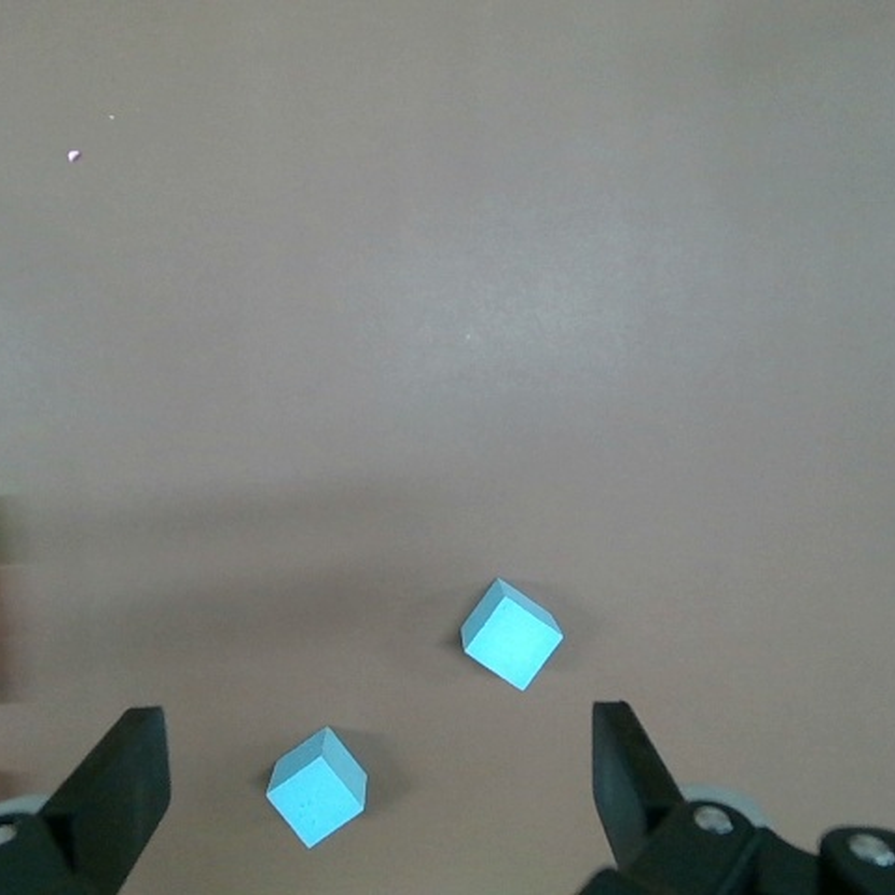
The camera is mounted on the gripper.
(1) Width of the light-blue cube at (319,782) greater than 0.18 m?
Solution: no
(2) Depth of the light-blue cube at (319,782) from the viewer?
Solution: 0.602 m
